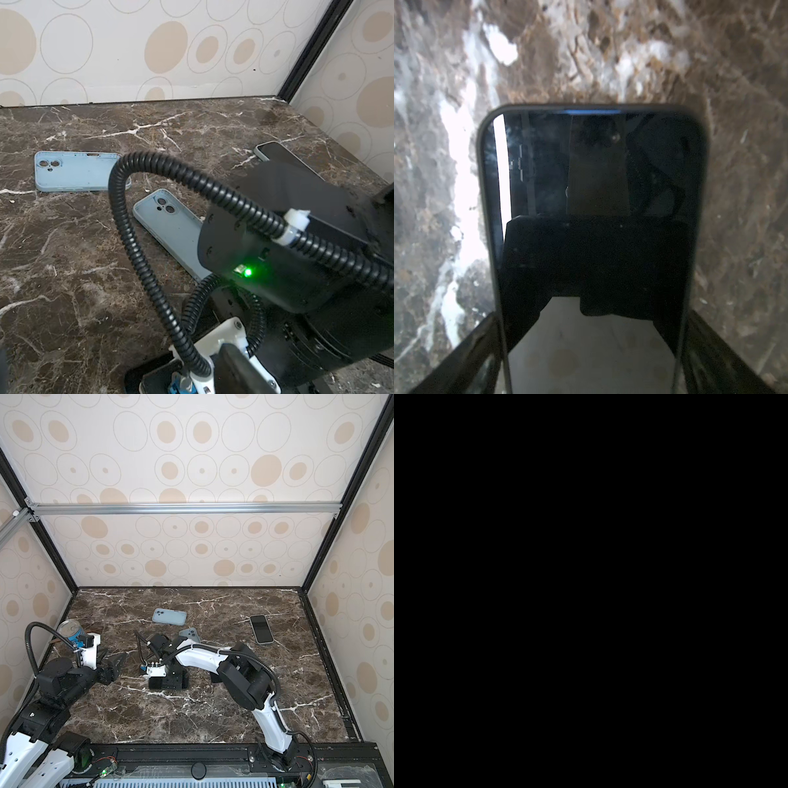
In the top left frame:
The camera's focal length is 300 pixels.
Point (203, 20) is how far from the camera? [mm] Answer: 670 millimetres
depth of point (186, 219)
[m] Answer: 0.468 metres
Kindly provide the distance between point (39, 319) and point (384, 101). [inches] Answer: 33.1 inches
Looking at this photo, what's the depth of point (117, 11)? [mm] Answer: 543 millimetres
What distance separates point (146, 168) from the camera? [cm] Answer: 14.2 centimetres
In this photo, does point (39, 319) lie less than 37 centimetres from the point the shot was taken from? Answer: yes
